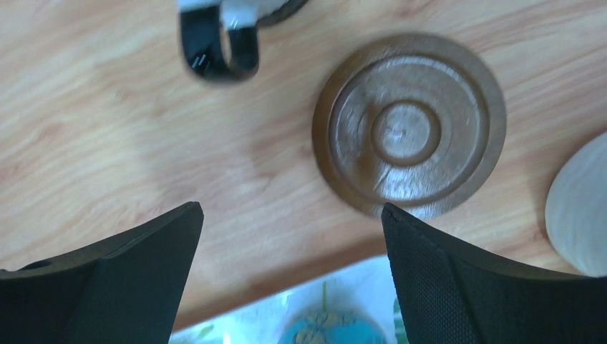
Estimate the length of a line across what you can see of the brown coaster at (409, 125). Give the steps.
True size ~ 11.5 cm
Opposite edges: (313, 121), (505, 129)
Apparent size = sqrt((505 - 313)**2 + (129 - 121)**2) = 192 px
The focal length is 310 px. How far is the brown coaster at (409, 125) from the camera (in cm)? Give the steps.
Depth = focal length * true size / apparent size = 310 * 11.5 / 192 = 18.6 cm
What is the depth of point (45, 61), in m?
0.194
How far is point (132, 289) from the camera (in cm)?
9.1
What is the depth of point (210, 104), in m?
0.193
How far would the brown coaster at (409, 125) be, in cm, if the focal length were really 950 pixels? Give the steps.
Depth = focal length * true size / apparent size = 950 * 11.5 / 192 = 56.9 cm
